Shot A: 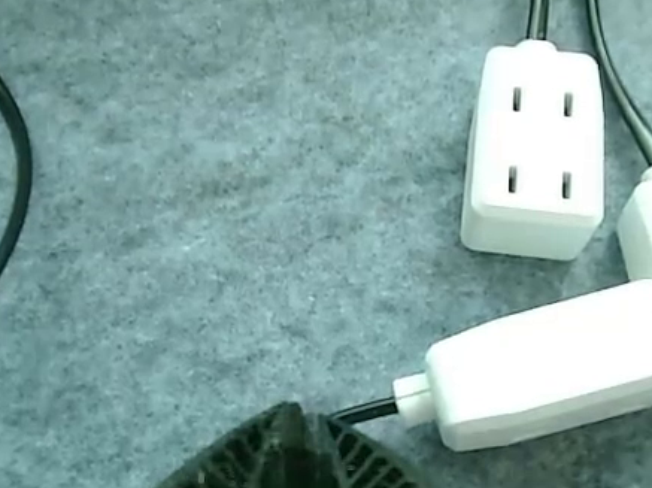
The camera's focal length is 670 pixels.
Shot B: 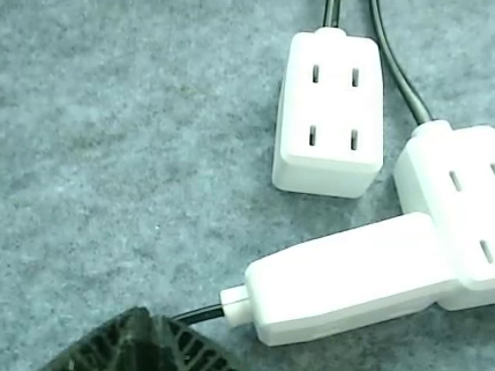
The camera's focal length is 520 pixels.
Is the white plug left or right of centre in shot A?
Right

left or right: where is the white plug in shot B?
Right

